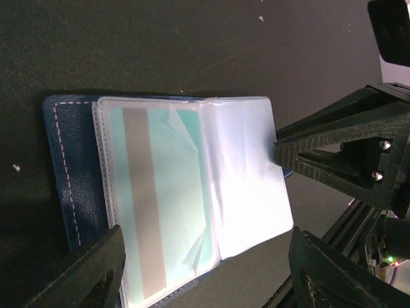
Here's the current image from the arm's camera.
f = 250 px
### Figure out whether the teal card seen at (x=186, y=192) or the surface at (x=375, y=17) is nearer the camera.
the teal card seen at (x=186, y=192)

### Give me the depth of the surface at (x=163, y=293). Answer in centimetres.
11.9 cm

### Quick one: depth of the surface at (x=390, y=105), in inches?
5.7 in

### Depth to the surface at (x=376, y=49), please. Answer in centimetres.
53.5 cm

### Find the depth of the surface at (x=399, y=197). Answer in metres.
0.152 m

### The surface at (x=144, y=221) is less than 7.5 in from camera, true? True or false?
true

